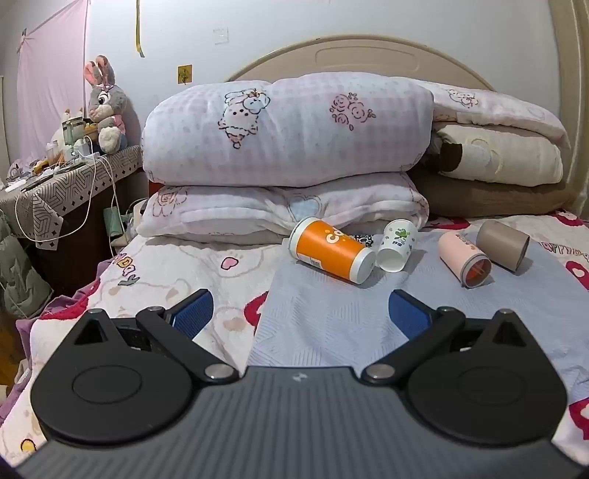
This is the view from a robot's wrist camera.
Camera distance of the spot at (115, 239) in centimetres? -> About 108cm
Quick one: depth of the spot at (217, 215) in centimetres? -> About 54cm
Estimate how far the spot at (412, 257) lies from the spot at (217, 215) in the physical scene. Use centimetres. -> About 39cm
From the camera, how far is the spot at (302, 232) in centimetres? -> About 48cm
